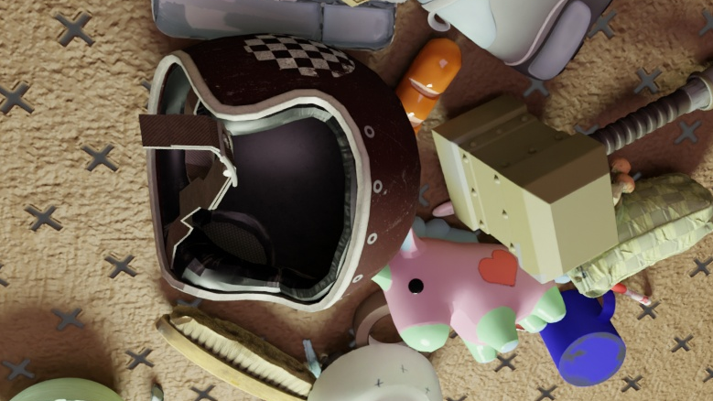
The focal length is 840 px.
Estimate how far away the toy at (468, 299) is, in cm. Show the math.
Opposite edges: (414, 219), (557, 322)
Physical size ≈ 18.3 cm
Size in pixels = sqrt((557 - 414)^2 + (322 - 219)^2) = 176 px
Distance from the camera = focal length * physical size / size in pixels = 840 * 18.3 / 176 = 87.3 cm
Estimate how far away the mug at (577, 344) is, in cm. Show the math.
Opposite edges: (575, 289), (575, 386)
Physical size ≈ 11.2 cm
Size in pixels = 386 - 289 = 97 px
Distance from the camera = focal length * physical size / size in pixels = 840 * 11.2 / 97 = 97.0 cm
